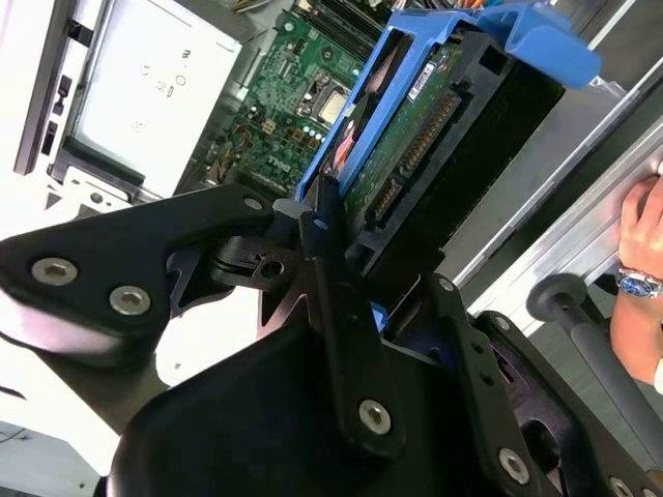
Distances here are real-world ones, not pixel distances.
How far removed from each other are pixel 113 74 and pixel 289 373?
0.270 m

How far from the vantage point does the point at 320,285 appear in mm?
89

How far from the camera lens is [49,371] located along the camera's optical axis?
0.211 ft

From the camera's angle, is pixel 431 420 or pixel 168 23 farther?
pixel 168 23

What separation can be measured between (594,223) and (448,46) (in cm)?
49.7

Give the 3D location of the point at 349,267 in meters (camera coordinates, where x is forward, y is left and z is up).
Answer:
(0.100, -0.005, -0.005)

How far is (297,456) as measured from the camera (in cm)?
6.2

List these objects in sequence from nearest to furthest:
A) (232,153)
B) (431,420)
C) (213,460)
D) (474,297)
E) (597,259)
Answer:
(213,460) → (431,420) → (474,297) → (232,153) → (597,259)

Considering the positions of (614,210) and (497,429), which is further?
(614,210)

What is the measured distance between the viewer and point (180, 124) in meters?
0.284

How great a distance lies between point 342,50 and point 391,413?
386mm

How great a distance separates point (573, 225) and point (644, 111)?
271 millimetres

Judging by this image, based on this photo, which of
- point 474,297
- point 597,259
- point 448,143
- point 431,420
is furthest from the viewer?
point 597,259

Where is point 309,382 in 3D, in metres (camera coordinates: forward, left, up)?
(0.075, 0.004, -0.025)

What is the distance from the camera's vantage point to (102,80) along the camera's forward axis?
267mm

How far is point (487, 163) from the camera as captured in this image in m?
0.108

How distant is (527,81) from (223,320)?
54.6cm

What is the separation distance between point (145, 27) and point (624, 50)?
0.361m

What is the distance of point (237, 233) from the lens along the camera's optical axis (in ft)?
0.338

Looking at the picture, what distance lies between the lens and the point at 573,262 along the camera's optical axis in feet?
1.783

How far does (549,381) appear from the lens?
4.10 inches

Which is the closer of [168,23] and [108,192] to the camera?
[168,23]

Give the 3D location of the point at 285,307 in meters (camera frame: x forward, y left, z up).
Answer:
(0.104, 0.011, -0.015)
